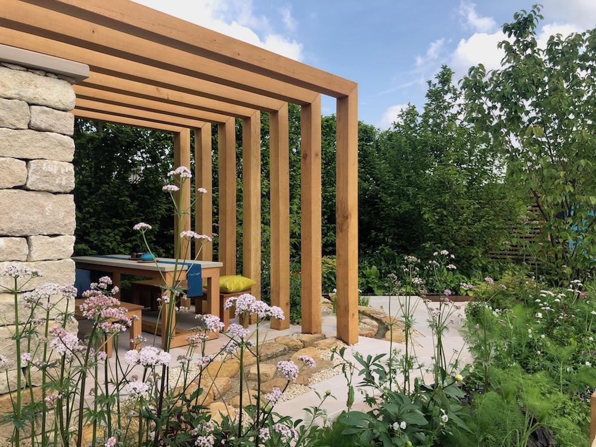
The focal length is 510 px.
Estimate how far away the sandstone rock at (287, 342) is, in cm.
482.8
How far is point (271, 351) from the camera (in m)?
4.55
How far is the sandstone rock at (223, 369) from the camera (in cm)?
394.1
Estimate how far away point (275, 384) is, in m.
3.62
